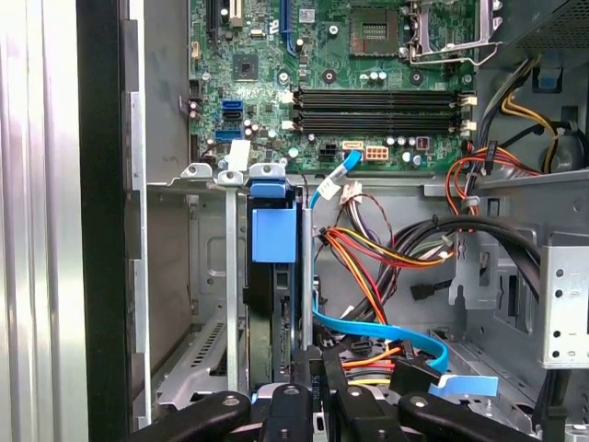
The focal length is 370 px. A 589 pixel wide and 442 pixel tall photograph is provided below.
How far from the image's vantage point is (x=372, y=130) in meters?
0.308

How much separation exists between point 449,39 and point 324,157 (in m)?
0.148

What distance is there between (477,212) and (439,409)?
0.768 feet

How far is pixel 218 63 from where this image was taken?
12.21 inches

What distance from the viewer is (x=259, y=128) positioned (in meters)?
0.312

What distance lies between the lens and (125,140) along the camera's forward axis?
0.163m

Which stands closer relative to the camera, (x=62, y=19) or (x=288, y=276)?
(x=288, y=276)

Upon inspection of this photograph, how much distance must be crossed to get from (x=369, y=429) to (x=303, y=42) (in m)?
0.302

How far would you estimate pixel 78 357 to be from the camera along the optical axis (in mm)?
343

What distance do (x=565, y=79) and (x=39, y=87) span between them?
0.475 m

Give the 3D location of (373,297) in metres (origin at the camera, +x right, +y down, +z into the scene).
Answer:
(0.057, 0.052, 0.262)

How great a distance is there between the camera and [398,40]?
0.308m

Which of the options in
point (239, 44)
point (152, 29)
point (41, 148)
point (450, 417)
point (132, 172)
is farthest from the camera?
point (41, 148)

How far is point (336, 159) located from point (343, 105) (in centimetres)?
4.6

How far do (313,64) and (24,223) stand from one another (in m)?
0.301

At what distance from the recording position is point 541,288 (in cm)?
17.9

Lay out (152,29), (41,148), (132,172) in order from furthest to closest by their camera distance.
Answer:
1. (41,148)
2. (152,29)
3. (132,172)

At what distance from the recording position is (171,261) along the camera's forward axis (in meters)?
0.279

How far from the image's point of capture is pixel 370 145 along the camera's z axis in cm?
31.3

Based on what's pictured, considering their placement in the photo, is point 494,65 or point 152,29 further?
point 494,65

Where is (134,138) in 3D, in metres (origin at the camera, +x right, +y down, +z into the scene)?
(-0.073, -0.040, 0.165)

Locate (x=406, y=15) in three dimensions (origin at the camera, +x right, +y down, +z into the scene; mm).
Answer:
(95, -180, 307)
